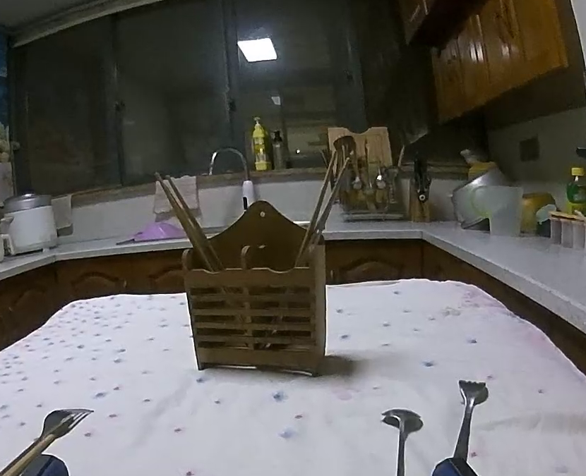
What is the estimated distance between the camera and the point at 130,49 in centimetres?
223.0

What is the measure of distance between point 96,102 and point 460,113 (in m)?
1.896

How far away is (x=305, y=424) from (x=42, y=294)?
59.17 inches

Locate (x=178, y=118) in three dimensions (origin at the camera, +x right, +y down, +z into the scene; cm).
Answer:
(-59.1, -66.0, 223.2)

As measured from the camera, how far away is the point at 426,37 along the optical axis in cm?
185.3

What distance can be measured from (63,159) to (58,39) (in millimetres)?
803

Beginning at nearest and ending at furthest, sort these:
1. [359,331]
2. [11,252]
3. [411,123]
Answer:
1. [359,331]
2. [11,252]
3. [411,123]

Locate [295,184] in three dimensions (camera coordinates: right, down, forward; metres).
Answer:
(0.014, -0.252, 2.032)

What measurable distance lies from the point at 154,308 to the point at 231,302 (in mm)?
343

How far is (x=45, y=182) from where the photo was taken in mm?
2281

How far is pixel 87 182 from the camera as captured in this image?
2.275m

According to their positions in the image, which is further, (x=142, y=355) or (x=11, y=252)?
(x=11, y=252)

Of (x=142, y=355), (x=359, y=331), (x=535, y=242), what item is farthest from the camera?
(x=535, y=242)

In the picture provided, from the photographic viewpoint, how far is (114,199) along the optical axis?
83.60 inches

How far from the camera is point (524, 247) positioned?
3.267 feet

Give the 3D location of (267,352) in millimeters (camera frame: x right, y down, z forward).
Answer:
(-27, 123, 457)

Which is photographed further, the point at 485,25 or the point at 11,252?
the point at 11,252

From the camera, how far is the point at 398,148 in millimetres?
2124

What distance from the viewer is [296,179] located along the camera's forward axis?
2.031m

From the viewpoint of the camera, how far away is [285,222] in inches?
19.85

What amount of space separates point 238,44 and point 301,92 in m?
0.440

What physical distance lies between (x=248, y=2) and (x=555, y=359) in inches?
91.09

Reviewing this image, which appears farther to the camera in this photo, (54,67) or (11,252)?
(54,67)
